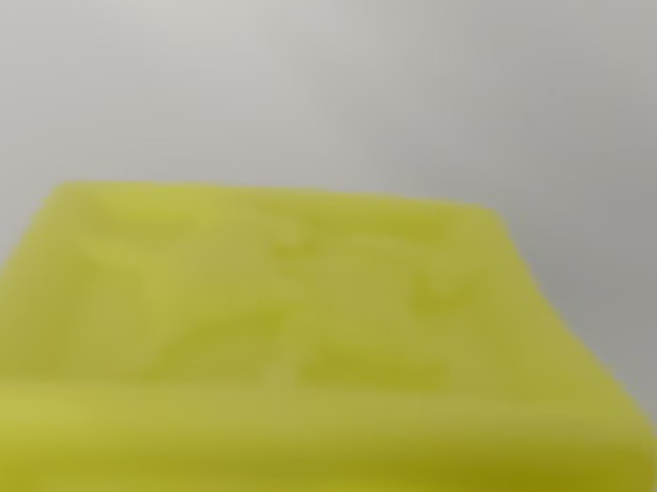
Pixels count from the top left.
Q: Estimate depth: the surface at 543,115.
A: 29.6cm
Q: How far back from the lens is the surface at 26,110?
A: 28.5cm
Q: How far is the surface at 515,215 to the surface at 639,300?
A: 5.2cm
Q: Please give distance of the surface at 71,56 from the surface at 543,115.
A: 14.7cm
